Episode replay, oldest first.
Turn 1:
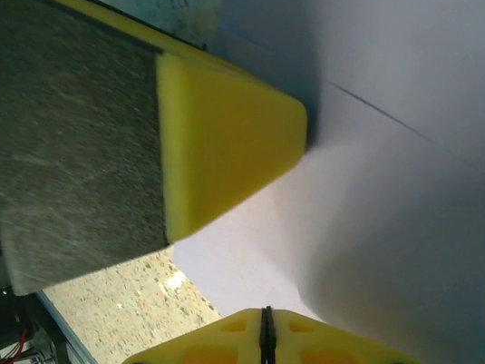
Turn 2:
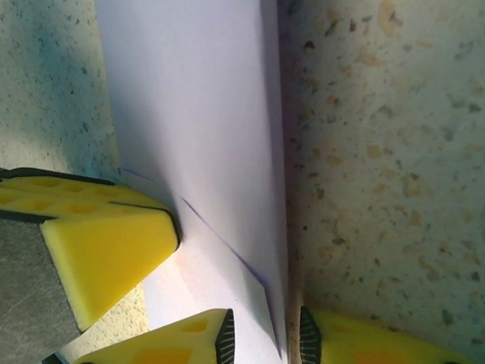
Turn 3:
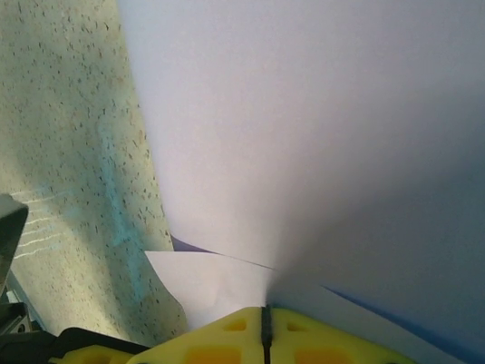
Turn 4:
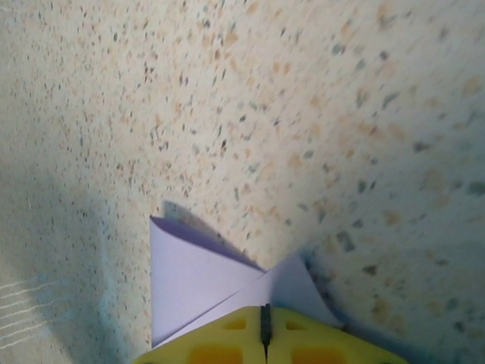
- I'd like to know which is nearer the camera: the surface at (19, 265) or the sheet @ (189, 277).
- the sheet @ (189, 277)
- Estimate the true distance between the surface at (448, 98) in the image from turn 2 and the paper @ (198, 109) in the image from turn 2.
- 0.061 meters
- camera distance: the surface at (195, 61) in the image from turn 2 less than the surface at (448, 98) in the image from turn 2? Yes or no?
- no
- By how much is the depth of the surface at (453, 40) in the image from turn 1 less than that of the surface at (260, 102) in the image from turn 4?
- 0.028 meters
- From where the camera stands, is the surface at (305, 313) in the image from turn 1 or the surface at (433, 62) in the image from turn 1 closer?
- the surface at (433, 62) in the image from turn 1
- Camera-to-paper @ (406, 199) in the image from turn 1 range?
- 0.075 meters
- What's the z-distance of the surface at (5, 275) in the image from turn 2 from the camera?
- 0.101 meters
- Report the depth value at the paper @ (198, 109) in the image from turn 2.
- 0.097 meters
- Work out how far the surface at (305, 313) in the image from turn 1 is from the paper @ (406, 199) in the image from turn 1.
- 0.049 meters
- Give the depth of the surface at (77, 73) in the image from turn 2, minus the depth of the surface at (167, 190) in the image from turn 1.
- 0.088 meters
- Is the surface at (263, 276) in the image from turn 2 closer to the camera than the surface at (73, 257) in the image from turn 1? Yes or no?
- no
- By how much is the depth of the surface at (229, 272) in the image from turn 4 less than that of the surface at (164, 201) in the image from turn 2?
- 0.025 meters
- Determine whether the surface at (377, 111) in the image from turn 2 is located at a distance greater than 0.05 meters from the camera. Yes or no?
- yes
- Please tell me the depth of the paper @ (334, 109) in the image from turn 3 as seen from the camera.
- 0.066 meters
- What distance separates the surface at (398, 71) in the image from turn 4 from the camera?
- 0.063 meters
